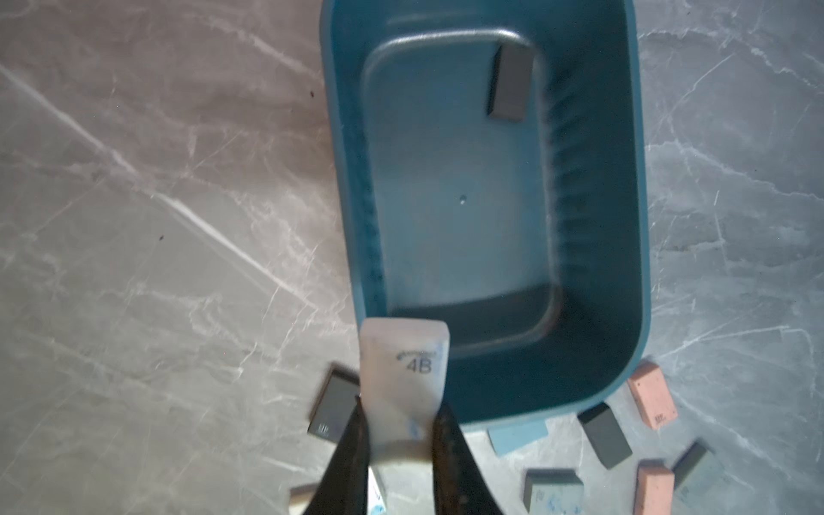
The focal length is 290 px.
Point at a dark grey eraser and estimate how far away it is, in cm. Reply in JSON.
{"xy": [599, 422], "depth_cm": 23.0}
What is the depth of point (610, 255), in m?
0.173
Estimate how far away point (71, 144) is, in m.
0.191
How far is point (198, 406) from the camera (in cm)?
21.1
